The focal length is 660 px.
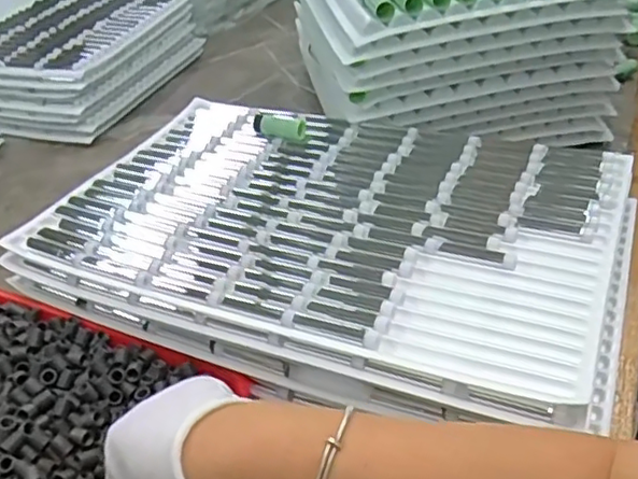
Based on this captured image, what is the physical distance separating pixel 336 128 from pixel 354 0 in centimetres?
14.0

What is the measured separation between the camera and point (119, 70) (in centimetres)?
100.3

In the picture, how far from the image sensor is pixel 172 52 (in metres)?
1.106

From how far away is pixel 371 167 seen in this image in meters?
0.658

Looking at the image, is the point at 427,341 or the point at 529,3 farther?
the point at 529,3

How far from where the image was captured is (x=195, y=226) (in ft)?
1.952

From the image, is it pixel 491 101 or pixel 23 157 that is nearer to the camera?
pixel 491 101

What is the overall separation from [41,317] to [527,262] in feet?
1.356

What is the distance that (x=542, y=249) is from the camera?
535 mm

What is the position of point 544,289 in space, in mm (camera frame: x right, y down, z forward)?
(173, 38, 500)

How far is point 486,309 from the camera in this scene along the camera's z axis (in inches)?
19.14

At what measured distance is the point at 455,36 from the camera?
2.214ft

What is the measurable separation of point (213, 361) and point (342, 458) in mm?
205

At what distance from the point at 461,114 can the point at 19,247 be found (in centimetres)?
47.4

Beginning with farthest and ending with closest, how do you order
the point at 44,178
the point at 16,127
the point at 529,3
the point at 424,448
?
1. the point at 16,127
2. the point at 44,178
3. the point at 529,3
4. the point at 424,448

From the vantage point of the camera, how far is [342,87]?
2.283ft

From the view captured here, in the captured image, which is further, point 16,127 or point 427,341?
point 16,127

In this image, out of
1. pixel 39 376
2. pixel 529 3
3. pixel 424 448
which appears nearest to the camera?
pixel 424 448

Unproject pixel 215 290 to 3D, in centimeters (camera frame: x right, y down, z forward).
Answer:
(-8.1, 4.0, 52.0)

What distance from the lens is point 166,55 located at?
1093 millimetres

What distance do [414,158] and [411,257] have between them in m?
0.156

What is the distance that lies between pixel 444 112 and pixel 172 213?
0.321 metres

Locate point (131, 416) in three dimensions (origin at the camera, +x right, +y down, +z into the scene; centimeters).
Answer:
(-11.5, 10.9, 40.6)
